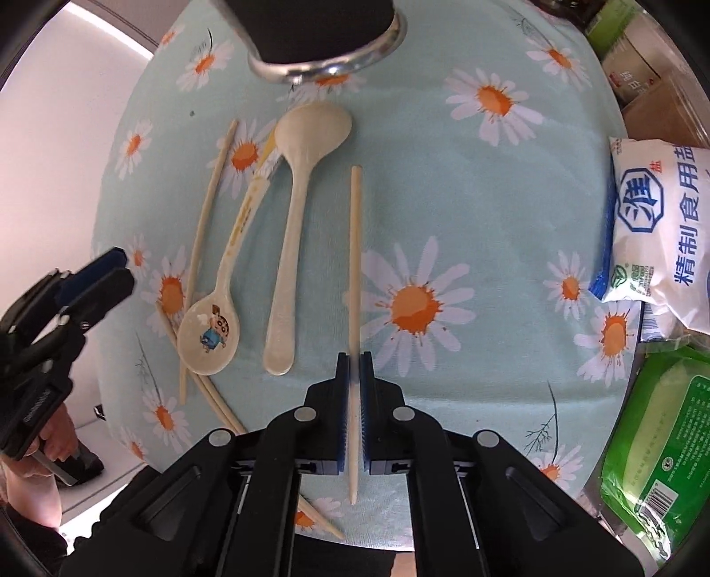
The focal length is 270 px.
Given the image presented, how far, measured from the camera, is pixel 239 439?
7.1 cm

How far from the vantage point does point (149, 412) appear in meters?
0.173

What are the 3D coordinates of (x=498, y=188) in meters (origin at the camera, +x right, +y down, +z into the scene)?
(0.076, -0.055, 0.119)

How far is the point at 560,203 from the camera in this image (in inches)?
4.40

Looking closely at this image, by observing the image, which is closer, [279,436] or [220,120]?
[279,436]

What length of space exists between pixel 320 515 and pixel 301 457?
0.456ft

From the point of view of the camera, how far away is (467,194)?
12.2 cm

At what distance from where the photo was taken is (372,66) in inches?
4.92

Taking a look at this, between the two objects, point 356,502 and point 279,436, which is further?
point 356,502

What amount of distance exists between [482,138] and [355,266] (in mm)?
100

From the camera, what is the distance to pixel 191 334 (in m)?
0.146

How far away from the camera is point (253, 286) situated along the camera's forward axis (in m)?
0.145

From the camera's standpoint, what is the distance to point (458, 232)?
0.125 metres

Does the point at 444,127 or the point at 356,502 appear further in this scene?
the point at 356,502

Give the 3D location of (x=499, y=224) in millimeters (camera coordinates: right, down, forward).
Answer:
(74, -35, 120)

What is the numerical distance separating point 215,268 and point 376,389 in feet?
0.387

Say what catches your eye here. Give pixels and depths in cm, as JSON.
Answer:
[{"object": "chopstick", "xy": [354, 249], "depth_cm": 13.2}, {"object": "plain spoon", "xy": [293, 213], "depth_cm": 13.2}]

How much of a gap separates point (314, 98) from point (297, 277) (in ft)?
0.361
